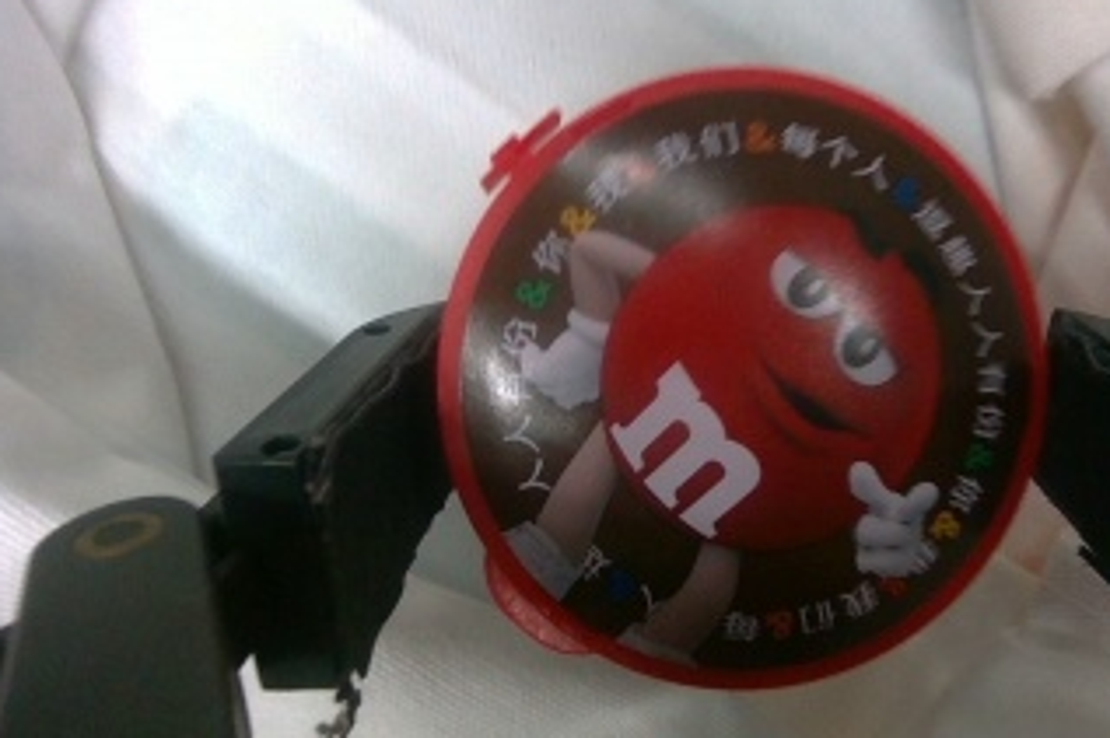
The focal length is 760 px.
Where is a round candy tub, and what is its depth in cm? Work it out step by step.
Location: (740, 379)
Edges: (740, 71), (740, 687)
Span in pixels = 687 - 71 = 616 px
Real span ≈ 6.6 cm
Depth = focal length * real span / span in pixels = 760 * 6.6 / 616 = 8.1 cm
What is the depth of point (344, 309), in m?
0.142
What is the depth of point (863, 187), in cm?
8.2
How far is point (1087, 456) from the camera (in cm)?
8.6
